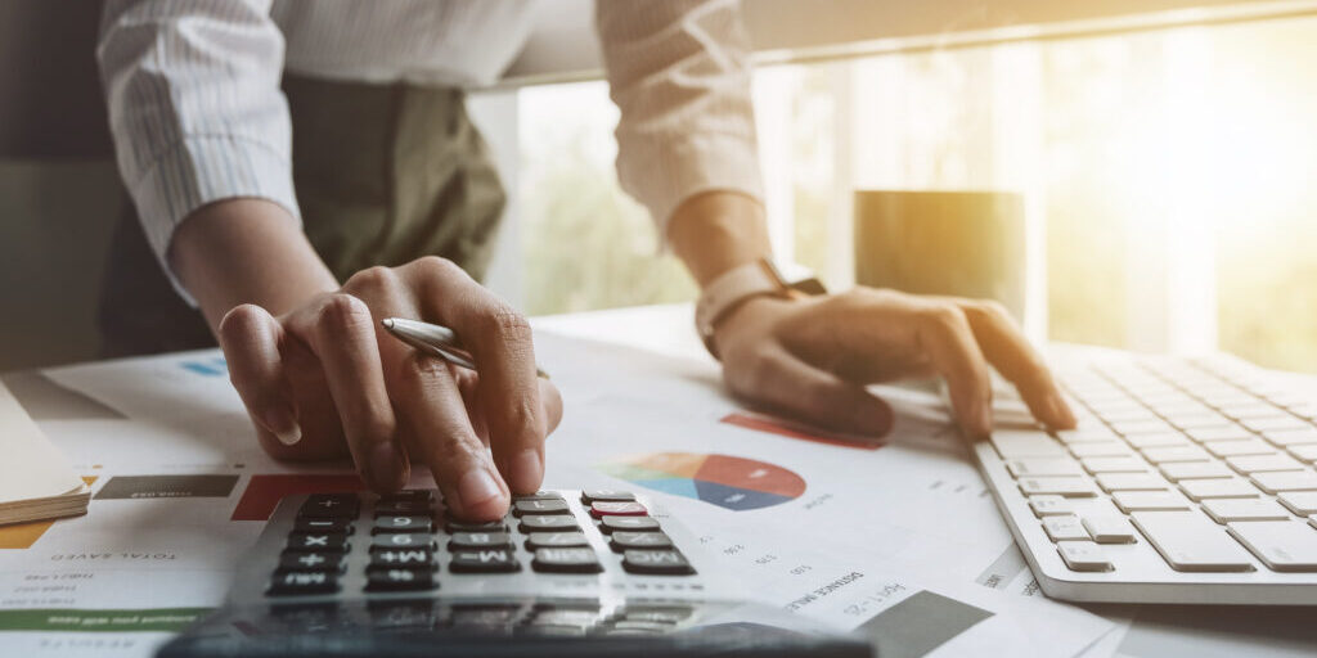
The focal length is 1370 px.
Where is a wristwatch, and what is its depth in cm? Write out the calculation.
Pixel: (749, 289)
Opposite edges: (696, 315), (808, 267)
Span in pixels = √((808 − 696)² + (315 − 267)²) = 122 px
Physical span ≈ 5.8 cm
Depth = focal length × physical span ÷ span in pixels = 1370 × 5.8 ÷ 122 = 65.1 cm
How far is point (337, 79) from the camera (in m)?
0.777
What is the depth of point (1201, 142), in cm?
62.5
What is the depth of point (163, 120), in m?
0.572
